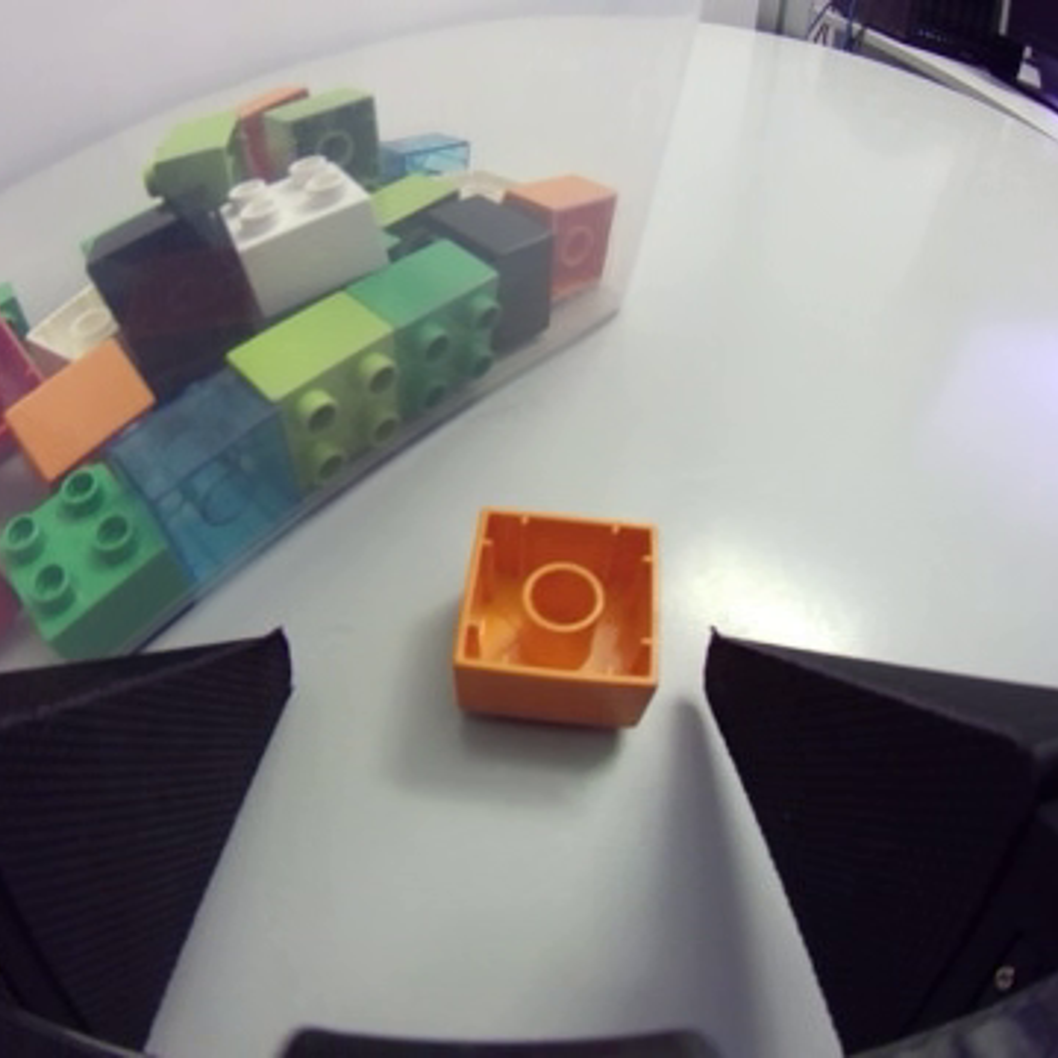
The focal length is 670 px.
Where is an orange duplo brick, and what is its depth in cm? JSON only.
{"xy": [559, 630], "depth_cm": 10.2}
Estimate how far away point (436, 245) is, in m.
0.121
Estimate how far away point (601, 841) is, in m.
0.099
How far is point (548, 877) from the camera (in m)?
0.095
